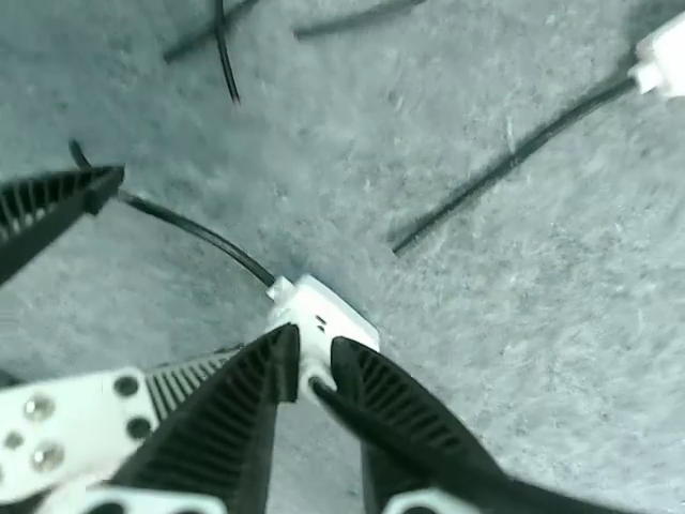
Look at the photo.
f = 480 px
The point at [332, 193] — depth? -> Roughly 22.4 cm
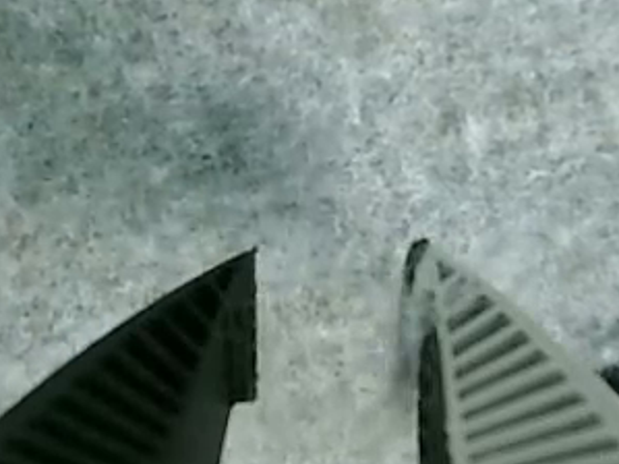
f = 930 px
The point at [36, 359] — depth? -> Roughly 15.0 cm
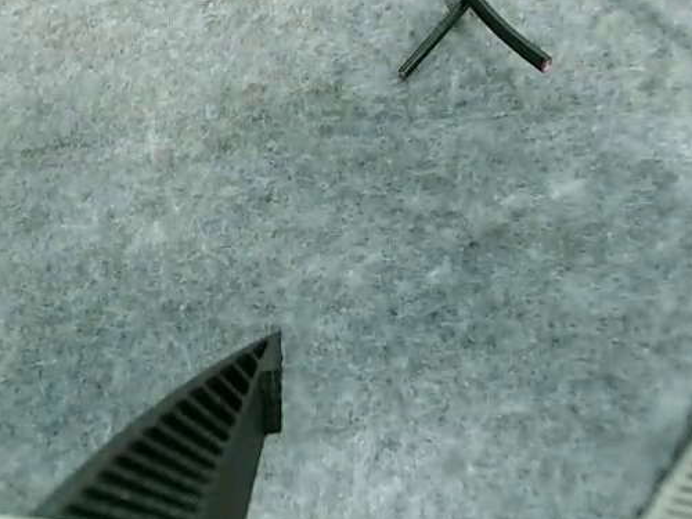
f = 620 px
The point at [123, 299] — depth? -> Roughly 18.8 cm
